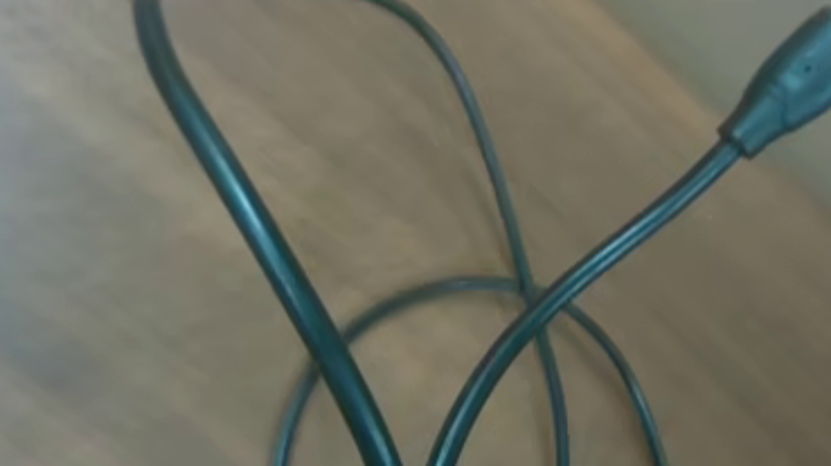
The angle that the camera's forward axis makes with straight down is 34 deg.
